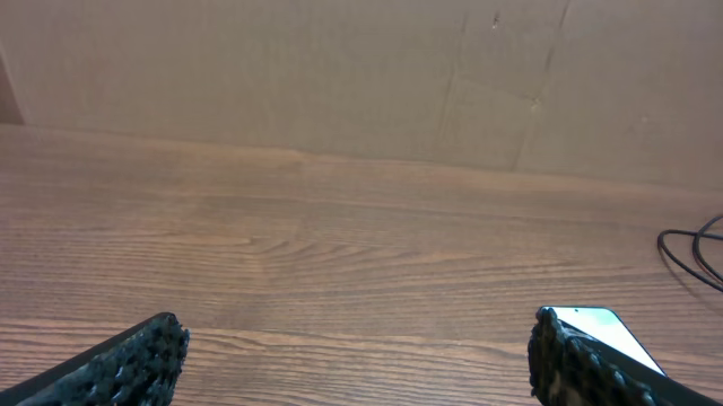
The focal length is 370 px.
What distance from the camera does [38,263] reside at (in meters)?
0.330

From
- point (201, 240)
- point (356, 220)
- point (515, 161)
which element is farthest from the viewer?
point (515, 161)

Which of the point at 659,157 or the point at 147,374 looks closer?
the point at 147,374

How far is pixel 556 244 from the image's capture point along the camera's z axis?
1.487 feet

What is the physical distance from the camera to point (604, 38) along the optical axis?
546 mm

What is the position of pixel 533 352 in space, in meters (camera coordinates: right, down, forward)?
(0.046, 0.040, 0.097)

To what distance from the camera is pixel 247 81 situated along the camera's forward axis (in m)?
0.561

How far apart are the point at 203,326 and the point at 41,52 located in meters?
0.531

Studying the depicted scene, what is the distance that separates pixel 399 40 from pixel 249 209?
328mm

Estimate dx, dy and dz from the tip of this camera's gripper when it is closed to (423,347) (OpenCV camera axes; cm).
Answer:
(5.0, 8.3, 20.1)

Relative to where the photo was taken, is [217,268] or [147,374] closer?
[147,374]

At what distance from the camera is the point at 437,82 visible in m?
0.571

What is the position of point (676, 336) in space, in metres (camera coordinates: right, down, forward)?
(0.292, 0.124, 0.338)

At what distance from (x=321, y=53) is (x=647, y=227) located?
0.533 meters

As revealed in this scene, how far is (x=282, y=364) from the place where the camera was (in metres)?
0.270

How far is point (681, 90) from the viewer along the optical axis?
0.586 m

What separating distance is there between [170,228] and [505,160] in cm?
52.7

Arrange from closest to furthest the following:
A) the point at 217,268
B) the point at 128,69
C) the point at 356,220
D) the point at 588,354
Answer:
1. the point at 588,354
2. the point at 217,268
3. the point at 356,220
4. the point at 128,69

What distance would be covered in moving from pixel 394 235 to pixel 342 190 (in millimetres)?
117

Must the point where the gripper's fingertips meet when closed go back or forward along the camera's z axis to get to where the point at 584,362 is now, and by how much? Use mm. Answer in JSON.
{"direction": "back", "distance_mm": 21}

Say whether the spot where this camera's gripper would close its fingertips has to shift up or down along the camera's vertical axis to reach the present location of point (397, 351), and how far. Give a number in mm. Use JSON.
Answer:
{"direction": "down", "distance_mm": 84}

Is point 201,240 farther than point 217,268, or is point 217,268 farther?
point 201,240

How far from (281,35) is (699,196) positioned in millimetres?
749

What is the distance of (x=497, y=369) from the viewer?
0.939 ft

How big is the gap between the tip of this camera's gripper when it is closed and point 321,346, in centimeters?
20.9

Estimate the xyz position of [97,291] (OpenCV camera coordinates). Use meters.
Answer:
(-0.225, 0.075, 0.309)

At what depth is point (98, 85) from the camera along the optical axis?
55.8cm
